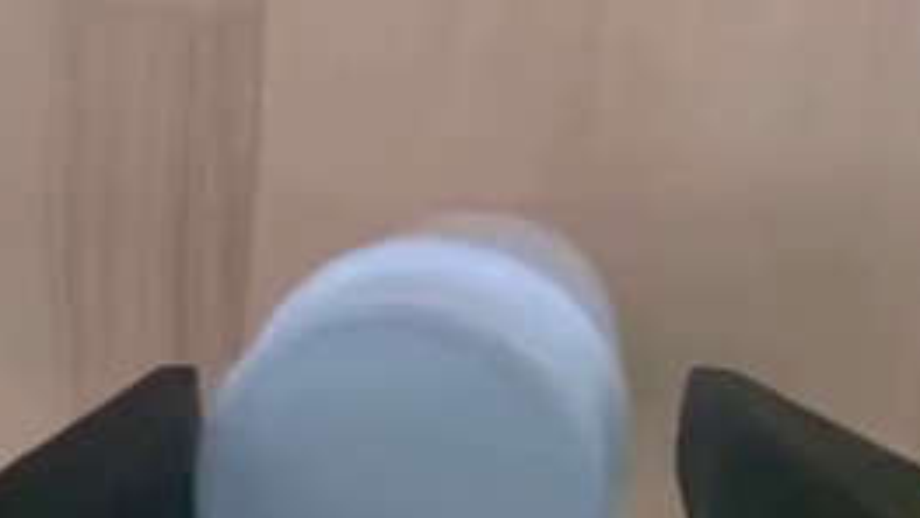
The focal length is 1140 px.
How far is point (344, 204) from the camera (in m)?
0.163
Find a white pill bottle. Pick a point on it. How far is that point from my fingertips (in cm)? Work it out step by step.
Where the fingertips would meet: at (435, 456), depth ≈ 10.9 cm
White pill bottle: at (411, 474), depth ≈ 9.3 cm
Ahead = object depth - fingertip depth = 9.3 - 10.9 = -1.6 cm
Right of the fingertips ≈ -0.4 cm
Down from the fingertips ≈ -0.1 cm
Distance = √(ahead² + right² + down²) = √((-1.6)² + (-0.4)² + (-0.1)²) = 1.7 cm
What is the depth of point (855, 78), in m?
0.146
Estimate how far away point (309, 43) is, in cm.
16.2
